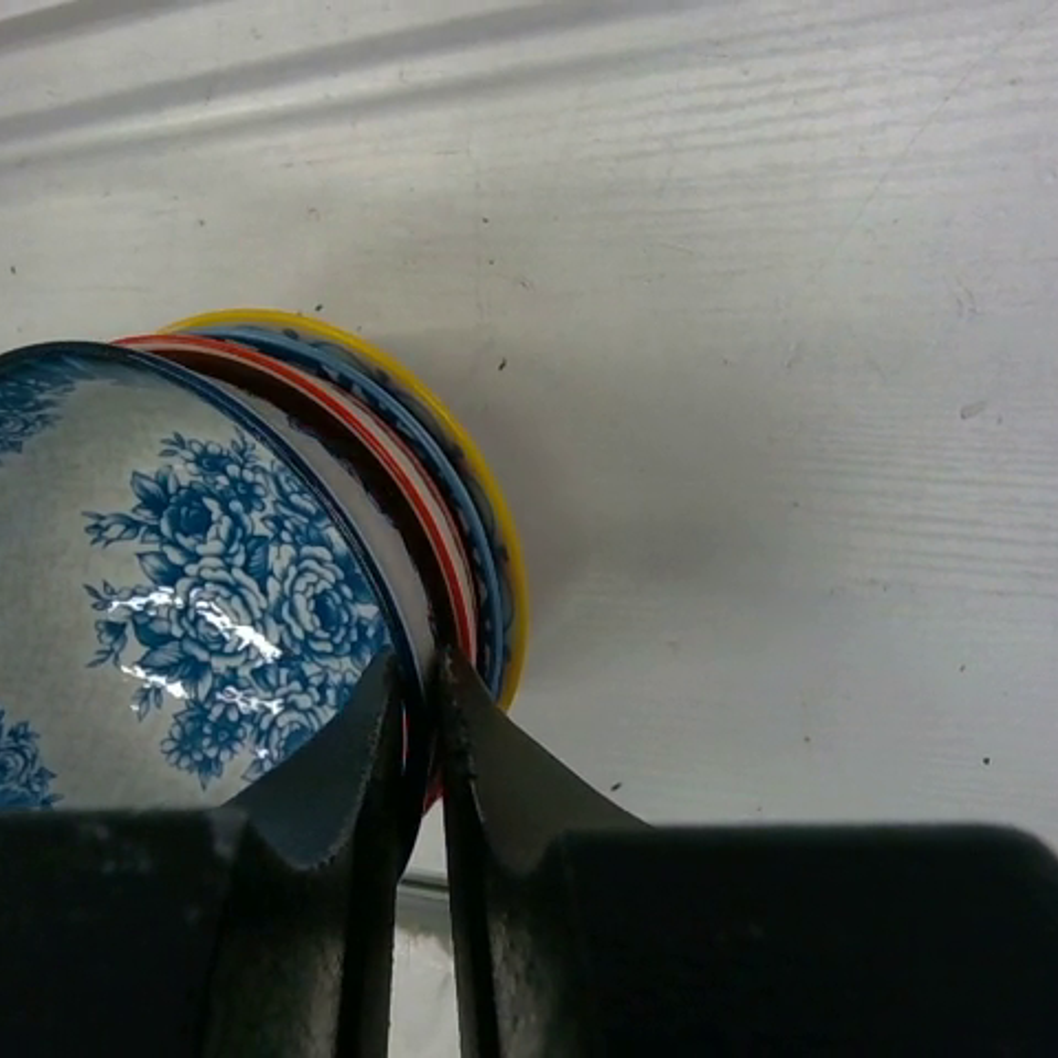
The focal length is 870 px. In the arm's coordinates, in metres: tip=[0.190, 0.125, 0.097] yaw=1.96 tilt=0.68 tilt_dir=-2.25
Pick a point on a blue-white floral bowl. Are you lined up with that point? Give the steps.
Blue-white floral bowl: at (137, 600)
Going straight down, the gripper lands at: (549, 522)
Error right in the image ≈ -0.074 m
Error up in the image ≈ -0.007 m
Image right, in the arm's axes = (cos(yaw), sin(yaw)) = (cos(1.96), sin(1.96)) = (-0.379, 0.925)
Image up, in the arm's axes = (-sin(yaw), cos(yaw)) = (-0.925, -0.379)
Move = error right × image right + error up × image up = -0.074 × (-0.379, 0.925) + (-0.007) × (-0.925, -0.379) = (0.035, -0.066) m
New position = tip + move = (0.190, 0.125) + (0.035, -0.066) = (0.225, 0.059) m
Length of the move = √(0.035² + (-0.066)²) = 0.075 m
Lined up (within 0.02 m)? 0.075 ≥ 0.02, so no
